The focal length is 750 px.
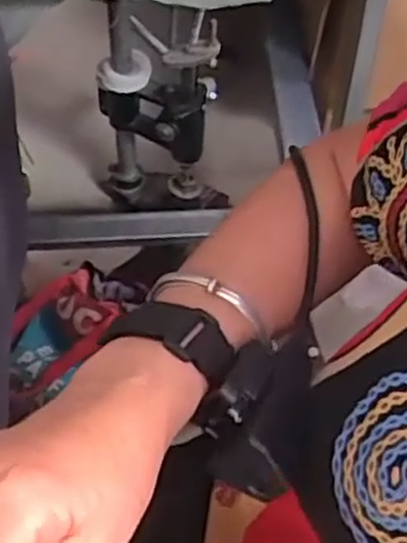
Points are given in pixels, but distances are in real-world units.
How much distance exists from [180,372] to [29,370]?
53.1cm

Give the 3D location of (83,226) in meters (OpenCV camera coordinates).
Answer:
(-0.144, -0.054, 0.887)

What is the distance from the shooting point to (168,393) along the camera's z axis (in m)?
0.318

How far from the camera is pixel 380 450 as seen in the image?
0.295m

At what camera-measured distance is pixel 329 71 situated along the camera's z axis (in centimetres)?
105.5

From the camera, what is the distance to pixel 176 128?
0.946 m

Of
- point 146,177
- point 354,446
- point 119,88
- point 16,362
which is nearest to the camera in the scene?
point 354,446

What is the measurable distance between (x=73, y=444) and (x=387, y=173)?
19.2cm

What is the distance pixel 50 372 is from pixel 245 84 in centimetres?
61.3

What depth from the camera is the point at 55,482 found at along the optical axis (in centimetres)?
25.8

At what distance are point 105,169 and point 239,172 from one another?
0.223m

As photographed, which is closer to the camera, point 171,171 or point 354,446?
point 354,446

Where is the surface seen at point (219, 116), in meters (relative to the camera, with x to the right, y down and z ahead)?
(0.026, -0.252, 1.195)

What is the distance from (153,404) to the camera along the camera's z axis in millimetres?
312

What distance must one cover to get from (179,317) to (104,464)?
8.4 centimetres

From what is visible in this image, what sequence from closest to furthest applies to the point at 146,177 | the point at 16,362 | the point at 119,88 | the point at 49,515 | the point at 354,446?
1. the point at 49,515
2. the point at 354,446
3. the point at 16,362
4. the point at 119,88
5. the point at 146,177

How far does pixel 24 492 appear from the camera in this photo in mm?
251

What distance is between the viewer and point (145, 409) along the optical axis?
309mm

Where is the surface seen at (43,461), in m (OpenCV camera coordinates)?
(-0.056, 0.066, 0.264)

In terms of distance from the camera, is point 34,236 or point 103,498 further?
point 34,236

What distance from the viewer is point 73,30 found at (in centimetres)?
126.5

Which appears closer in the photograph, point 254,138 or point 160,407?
point 160,407

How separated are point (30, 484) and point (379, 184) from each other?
0.211m
